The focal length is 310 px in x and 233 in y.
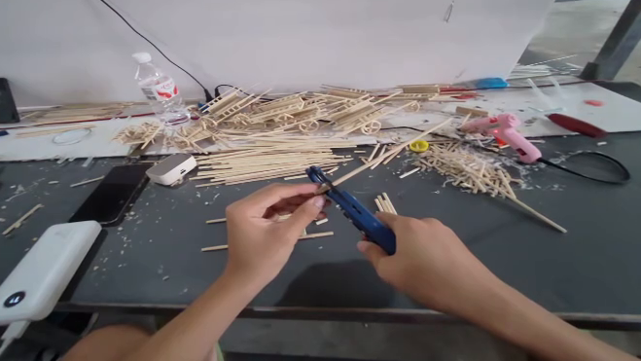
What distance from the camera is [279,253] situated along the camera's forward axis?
296 mm

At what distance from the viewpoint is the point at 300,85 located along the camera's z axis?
775mm

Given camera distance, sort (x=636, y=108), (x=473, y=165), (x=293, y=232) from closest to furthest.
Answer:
(x=293, y=232) → (x=473, y=165) → (x=636, y=108)

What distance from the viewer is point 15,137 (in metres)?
0.73

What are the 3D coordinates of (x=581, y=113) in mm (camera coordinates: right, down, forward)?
(516, -183, 646)

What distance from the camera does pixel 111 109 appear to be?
82.1cm

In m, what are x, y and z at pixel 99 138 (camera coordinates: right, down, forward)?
(-0.525, -0.129, 0.676)

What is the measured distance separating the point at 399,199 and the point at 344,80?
47.0 cm

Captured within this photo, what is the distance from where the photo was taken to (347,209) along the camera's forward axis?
31.0 centimetres

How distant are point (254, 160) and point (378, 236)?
12.96 inches

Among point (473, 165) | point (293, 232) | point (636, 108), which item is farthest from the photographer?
point (636, 108)

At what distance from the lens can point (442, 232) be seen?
300 mm

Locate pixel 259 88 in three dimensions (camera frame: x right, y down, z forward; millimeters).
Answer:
(-164, -326, 765)

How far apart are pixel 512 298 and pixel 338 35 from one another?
66.5 centimetres

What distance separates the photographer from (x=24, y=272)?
1.275ft

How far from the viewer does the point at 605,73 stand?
2.505 feet

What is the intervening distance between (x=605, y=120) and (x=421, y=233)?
59.7 cm

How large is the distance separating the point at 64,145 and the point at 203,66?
41.4 cm

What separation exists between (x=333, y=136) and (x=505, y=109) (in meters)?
0.39

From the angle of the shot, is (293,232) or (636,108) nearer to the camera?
(293,232)

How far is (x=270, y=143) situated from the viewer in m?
0.60
